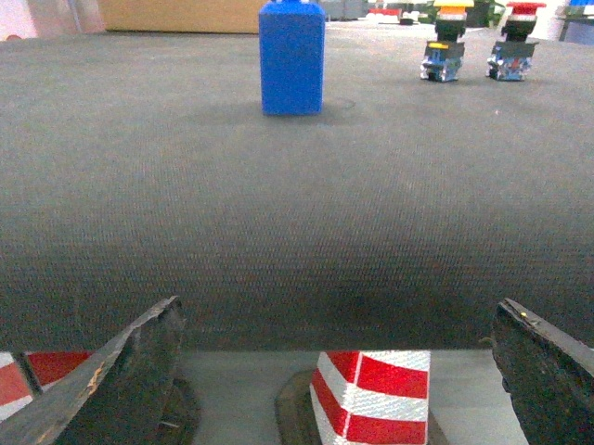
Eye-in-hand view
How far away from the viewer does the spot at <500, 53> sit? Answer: It's 40.1 cm away.
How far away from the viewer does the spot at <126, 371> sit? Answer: It's 7.6 cm away.
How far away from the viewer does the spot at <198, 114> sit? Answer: It's 27.1 cm away.
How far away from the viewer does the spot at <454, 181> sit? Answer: It's 18.4 cm away.
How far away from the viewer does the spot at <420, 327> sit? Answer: It's 16.2 cm away.
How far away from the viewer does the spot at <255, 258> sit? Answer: It's 15.1 cm away.
